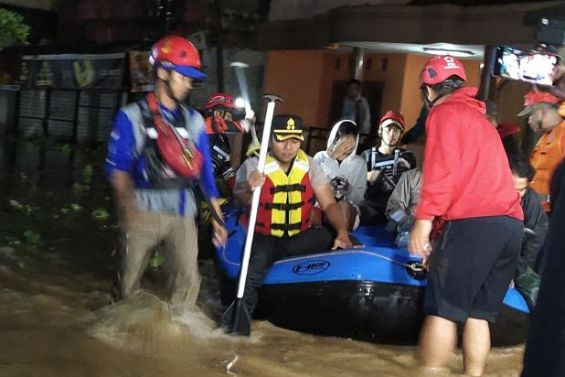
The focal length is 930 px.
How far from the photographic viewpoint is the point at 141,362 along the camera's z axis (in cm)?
601

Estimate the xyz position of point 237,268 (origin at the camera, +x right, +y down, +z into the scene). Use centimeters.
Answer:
(-36, 64, 741)

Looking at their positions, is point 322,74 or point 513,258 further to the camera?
point 322,74

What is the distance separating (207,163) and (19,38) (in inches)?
241

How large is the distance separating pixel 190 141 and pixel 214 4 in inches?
1108

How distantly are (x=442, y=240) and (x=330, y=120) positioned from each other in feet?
66.8

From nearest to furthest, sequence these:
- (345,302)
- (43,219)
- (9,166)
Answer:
1. (345,302)
2. (43,219)
3. (9,166)

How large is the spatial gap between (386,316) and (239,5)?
29.0 m

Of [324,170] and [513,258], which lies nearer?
[513,258]

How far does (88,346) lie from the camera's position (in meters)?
6.29

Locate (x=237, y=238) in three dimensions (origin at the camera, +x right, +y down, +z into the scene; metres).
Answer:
(-0.36, 0.41, 7.59)

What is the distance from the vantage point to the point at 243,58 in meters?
30.8

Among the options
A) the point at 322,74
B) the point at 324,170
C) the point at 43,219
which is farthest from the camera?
the point at 322,74

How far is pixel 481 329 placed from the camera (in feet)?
19.9

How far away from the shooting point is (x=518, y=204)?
5.87m

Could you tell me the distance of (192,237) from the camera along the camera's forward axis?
6.53m

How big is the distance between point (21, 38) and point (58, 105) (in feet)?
70.7

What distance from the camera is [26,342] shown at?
6256 mm

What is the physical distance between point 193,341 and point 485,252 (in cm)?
216

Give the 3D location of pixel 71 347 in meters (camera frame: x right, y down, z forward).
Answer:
(-1.38, 1.05, 6.24)

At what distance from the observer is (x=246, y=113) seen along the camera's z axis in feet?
26.8

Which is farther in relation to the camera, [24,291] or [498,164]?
[24,291]

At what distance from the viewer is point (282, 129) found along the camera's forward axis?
712cm
